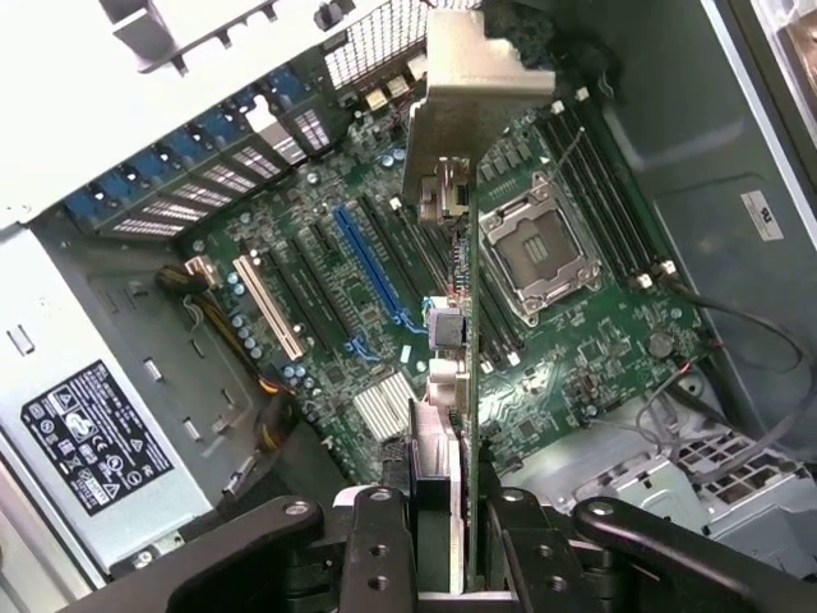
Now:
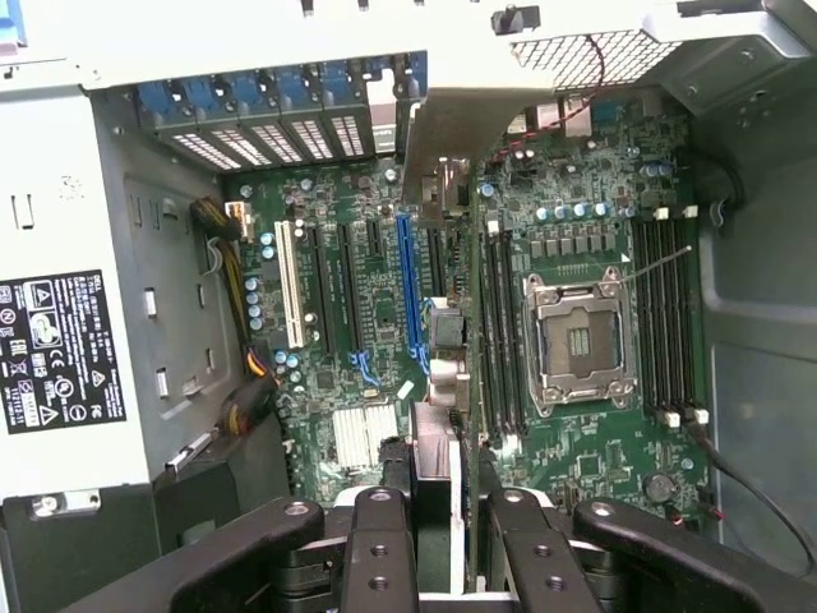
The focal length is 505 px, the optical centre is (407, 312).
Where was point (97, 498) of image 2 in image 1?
[180, 538]
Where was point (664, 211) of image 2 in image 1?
[558, 104]
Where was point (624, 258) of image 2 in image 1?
[544, 160]
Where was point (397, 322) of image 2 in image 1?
[373, 300]
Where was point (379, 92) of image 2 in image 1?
[259, 118]
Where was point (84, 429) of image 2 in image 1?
[145, 488]
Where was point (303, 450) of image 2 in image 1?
[343, 441]
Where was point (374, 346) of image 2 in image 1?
[363, 329]
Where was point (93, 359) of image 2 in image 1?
[127, 431]
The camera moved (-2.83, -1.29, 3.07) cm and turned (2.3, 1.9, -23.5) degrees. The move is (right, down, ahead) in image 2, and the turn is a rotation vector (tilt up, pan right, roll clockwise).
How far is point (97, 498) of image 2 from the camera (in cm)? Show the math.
Match in image 1: (180, 538)
Lens distortion: small
With the camera's turn undone = (180, 538) rotated by (-2.3, -1.9, 23.5) degrees = (78, 449)
Parallax in y = 449 - 498 = -49 px
Pixels from centre = 449 - 312 = 137 px
Depth = (focal length * move down - pixels from centre * move ahead) / parallax = (505 * (-1.29) - 137 * 3.07) / (-49) = (-651.45 - 420.59) / (-49) = -1072.04 / (-49) = 21.9 cm
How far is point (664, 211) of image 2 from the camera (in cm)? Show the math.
Match in image 1: (558, 104)
Lens distortion: small
With the camera's turn undone = (558, 104) rotated by (-2.3, -1.9, 23.5) degrees = (603, 201)
Parallax in x = 603 - 664 = -61 px
Pixels from centre = 603 - 407 = 196 px
Depth = (focal length * move right - pixels from centre * move ahead) / parallax = (505 * (-2.83) - 196 * 3.07) / (-61) = (-1429.15 - 601.72) / (-61) = -2030.87 / (-61) = 33.3 cm
